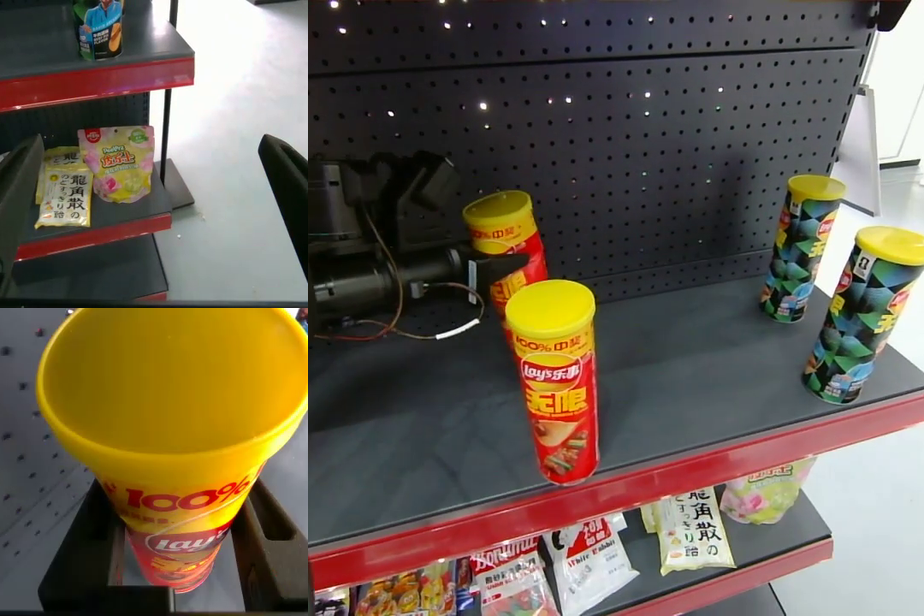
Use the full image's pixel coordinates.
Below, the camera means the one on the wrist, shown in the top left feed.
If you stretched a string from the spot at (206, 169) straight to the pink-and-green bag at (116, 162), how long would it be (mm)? 1057
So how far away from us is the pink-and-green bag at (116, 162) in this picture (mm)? 663
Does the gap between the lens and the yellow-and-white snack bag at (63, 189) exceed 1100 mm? No.
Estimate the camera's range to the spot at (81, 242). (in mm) 682
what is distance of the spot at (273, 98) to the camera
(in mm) 2149
